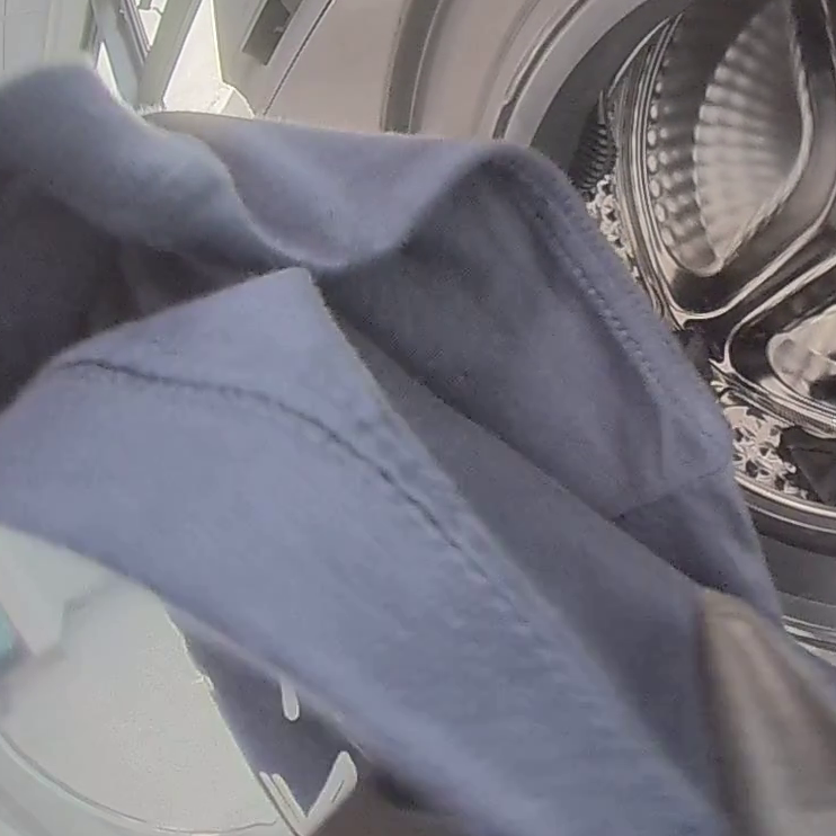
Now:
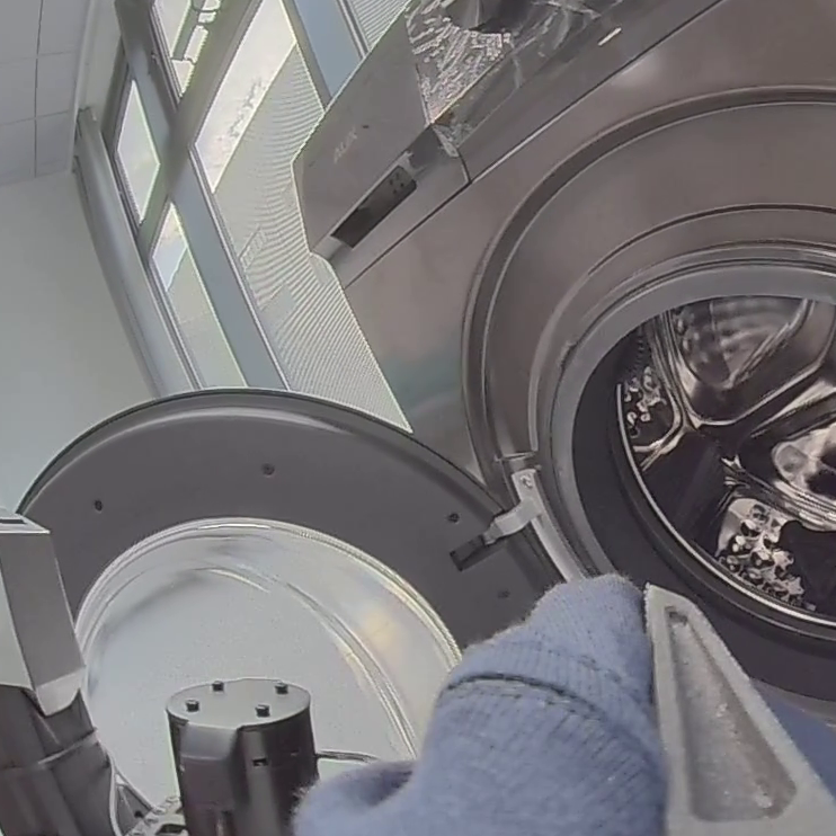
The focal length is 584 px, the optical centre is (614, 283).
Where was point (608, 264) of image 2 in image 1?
out of view
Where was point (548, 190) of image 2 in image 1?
out of view
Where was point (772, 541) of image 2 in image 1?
[770, 447]
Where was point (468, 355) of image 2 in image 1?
hidden
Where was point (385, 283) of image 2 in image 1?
[299, 90]
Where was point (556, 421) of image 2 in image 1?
hidden
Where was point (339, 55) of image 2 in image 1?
out of view
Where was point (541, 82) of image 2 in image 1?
out of view
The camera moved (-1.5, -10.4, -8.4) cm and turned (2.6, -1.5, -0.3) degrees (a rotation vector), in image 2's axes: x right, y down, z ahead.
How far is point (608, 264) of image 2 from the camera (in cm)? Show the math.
Same point in image 1: out of view, so can't triangulate
Depth by eye: about 30.9 cm
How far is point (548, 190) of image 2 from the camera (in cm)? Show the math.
Same point in image 1: out of view, so can't triangulate
Depth by eye: about 30.6 cm
